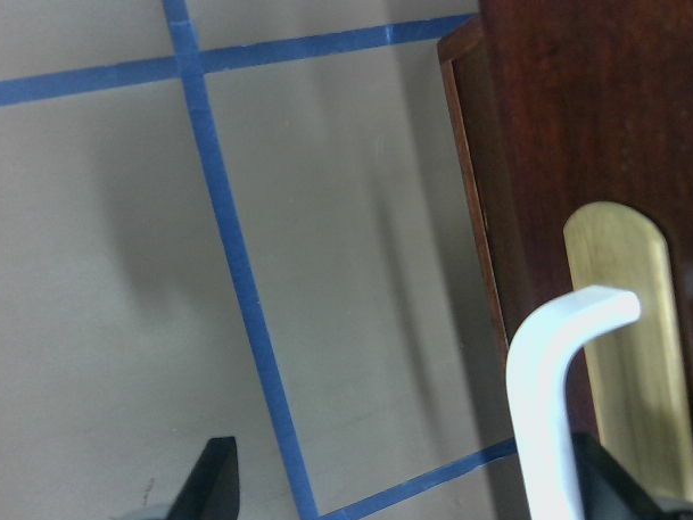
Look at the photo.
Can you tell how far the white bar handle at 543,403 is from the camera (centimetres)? 13.2 centimetres.
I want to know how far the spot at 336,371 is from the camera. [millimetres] 273 millimetres.
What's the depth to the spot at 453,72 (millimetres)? 266 millimetres.
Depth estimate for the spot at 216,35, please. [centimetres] 24.3 centimetres.
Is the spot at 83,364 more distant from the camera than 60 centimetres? No.
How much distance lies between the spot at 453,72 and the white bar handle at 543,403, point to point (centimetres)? 18.7 centimetres.
